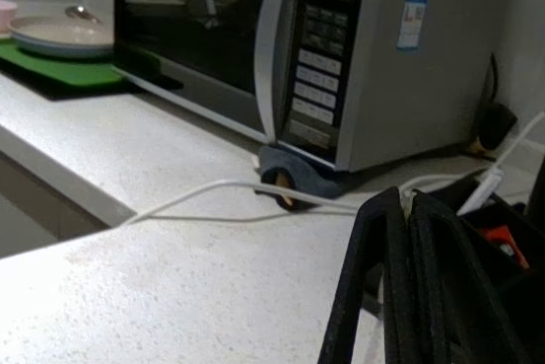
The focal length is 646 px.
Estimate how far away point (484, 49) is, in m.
0.941
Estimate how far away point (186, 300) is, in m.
0.545
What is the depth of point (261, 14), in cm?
75.1
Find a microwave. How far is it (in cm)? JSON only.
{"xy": [290, 50], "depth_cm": 76.2}
